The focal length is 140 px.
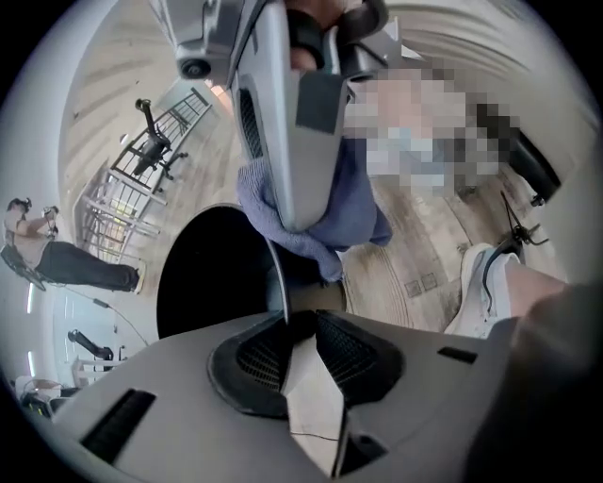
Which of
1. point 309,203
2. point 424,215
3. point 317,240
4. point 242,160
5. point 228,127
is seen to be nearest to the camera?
point 309,203

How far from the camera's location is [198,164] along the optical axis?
3.275 ft

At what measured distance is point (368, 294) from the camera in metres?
0.268

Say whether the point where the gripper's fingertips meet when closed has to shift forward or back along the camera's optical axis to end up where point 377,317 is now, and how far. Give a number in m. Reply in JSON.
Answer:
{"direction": "forward", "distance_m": 0.137}

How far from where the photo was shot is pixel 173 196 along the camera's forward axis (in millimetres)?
1036

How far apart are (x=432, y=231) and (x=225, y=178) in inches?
33.90

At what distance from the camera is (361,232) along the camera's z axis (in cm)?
10.3

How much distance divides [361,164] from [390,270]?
0.843 feet

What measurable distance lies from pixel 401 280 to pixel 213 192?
864mm

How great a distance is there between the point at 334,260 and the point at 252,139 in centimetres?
10.5

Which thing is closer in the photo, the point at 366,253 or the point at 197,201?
the point at 366,253

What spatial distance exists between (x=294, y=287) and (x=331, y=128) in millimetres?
96

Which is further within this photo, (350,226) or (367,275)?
(367,275)

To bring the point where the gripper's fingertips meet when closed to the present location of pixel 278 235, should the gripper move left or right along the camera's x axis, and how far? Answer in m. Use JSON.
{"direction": "left", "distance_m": 0.022}

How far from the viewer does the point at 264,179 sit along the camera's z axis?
7.3cm

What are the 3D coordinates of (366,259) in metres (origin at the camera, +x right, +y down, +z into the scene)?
(0.141, 0.041, 0.292)

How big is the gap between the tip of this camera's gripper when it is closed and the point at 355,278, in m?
0.210

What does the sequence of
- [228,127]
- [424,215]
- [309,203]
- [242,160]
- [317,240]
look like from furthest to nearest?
[228,127] > [242,160] > [424,215] > [317,240] > [309,203]

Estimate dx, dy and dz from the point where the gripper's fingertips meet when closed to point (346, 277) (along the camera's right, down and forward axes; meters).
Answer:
(0.088, 0.027, 0.188)

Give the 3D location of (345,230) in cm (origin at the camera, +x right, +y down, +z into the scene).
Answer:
(3.0, -0.8, 9.8)

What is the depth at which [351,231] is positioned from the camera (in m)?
0.100

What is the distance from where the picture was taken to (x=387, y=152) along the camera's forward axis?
0.916 feet

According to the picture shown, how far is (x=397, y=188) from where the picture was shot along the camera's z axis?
0.311 meters

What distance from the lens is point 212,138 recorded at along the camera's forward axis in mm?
1145

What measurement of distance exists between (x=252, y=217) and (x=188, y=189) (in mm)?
1219

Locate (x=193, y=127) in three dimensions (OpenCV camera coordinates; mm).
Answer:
(-2726, -2852, 2467)
